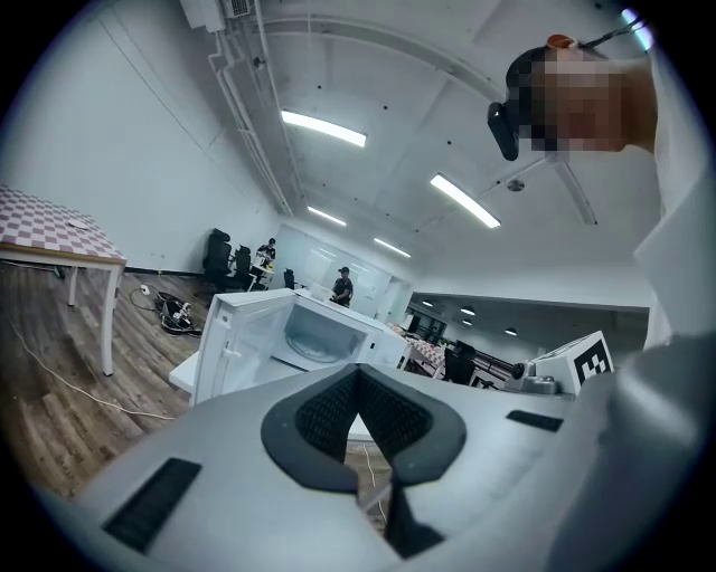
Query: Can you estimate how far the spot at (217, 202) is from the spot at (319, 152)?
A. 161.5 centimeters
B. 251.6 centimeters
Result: B.
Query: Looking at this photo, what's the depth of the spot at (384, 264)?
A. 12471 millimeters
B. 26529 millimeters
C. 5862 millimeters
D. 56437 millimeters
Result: C.
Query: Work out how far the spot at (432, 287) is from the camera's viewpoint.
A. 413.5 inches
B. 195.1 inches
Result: B.
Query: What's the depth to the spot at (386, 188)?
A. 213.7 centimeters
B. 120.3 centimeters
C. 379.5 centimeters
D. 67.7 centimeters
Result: C.
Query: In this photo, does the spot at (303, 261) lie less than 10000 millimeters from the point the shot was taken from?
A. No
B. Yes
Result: B.
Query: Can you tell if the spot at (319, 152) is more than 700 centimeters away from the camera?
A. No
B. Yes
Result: A.
